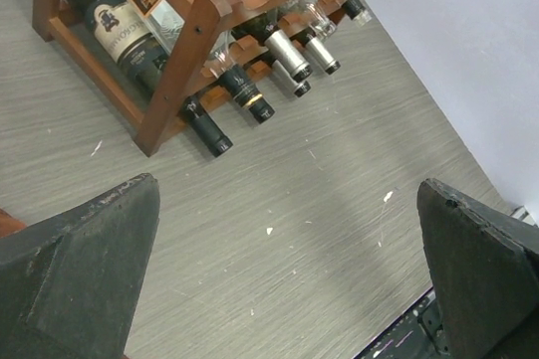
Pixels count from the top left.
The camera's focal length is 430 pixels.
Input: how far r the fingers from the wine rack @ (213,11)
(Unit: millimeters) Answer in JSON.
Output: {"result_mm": 239}
